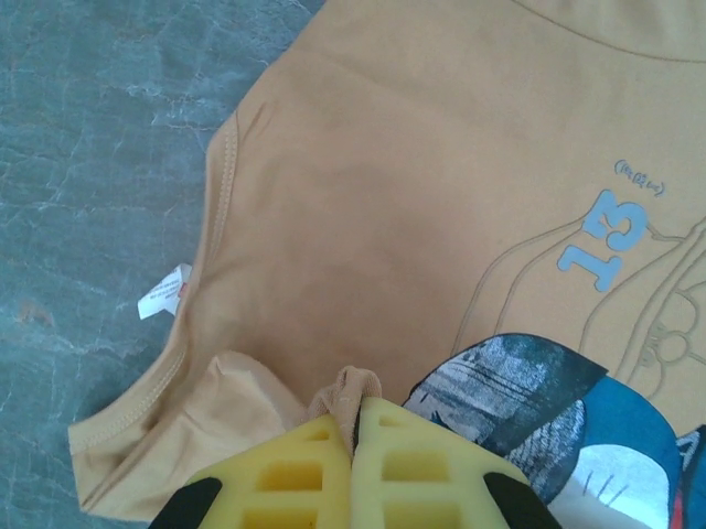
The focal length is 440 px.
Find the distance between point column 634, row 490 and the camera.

21.0cm

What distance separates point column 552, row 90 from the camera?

20.0cm

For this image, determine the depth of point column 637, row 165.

20.2cm

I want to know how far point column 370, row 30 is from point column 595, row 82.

10.7cm

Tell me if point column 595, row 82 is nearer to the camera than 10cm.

no

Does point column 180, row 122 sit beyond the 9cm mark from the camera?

yes

